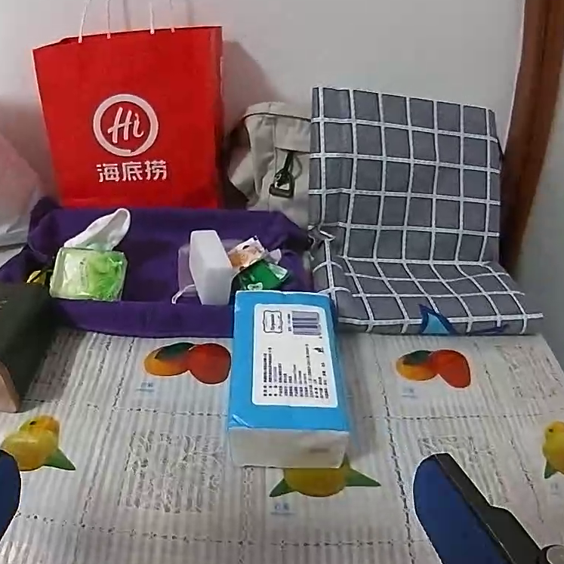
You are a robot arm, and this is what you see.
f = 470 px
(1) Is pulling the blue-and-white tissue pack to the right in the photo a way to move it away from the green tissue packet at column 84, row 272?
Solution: yes
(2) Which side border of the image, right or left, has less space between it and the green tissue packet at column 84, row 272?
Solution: left
